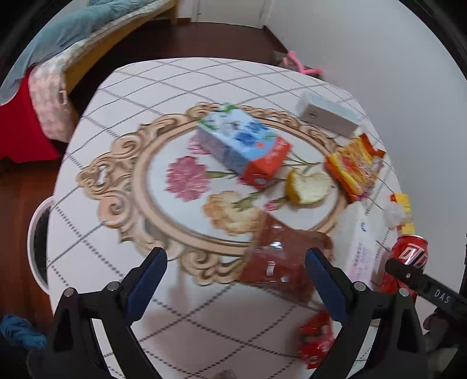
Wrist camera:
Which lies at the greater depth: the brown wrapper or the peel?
the peel
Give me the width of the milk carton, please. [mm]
59 mm
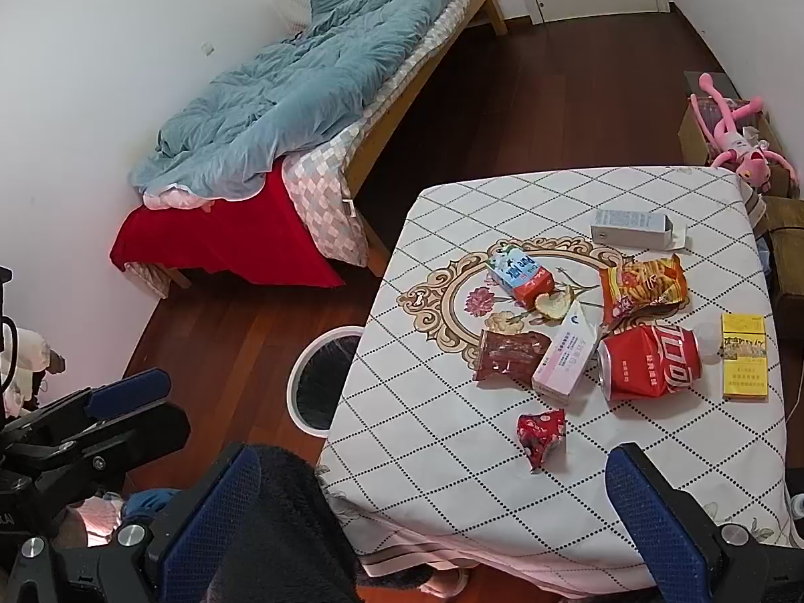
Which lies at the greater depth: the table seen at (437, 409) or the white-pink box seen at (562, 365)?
the table
